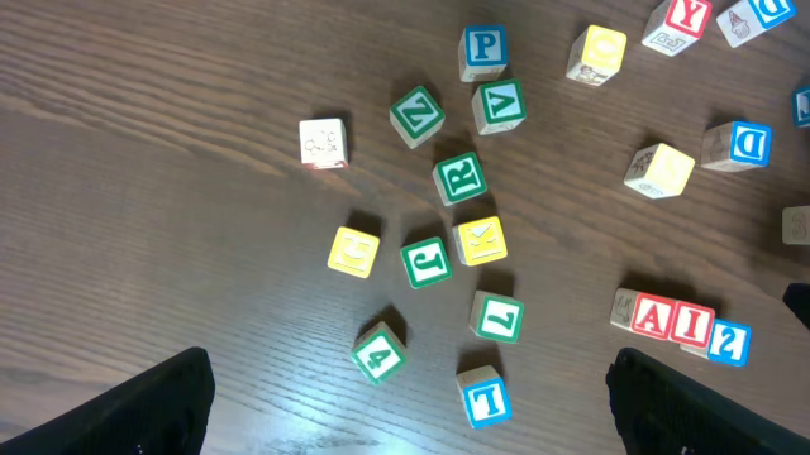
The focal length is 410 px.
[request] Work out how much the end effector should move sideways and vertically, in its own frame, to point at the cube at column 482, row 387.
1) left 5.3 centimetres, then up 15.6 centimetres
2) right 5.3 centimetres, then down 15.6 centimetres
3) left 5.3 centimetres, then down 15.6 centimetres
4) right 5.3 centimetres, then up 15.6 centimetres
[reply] 2
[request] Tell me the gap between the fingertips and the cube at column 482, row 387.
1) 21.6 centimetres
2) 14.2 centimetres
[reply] 1
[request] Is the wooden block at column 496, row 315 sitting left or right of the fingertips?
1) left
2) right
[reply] 2
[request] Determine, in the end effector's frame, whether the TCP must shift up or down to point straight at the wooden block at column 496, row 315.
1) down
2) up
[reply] 1
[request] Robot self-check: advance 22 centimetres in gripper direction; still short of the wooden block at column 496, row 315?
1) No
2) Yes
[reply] 1
